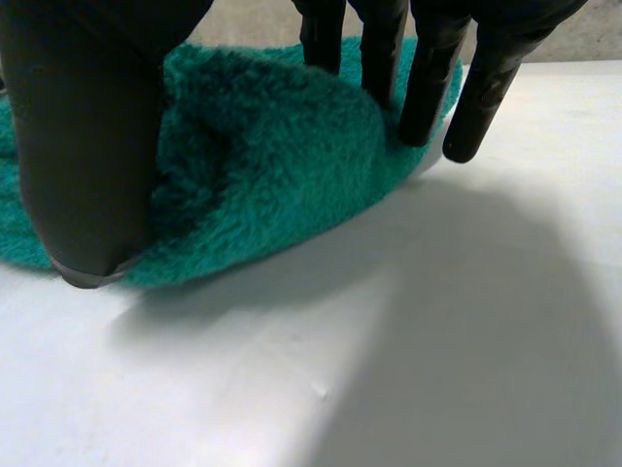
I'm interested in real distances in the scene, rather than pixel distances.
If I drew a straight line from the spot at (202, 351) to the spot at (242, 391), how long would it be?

about 18 mm

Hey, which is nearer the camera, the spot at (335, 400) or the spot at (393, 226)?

the spot at (335, 400)

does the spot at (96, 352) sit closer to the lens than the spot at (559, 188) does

yep

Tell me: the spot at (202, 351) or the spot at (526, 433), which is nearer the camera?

the spot at (526, 433)

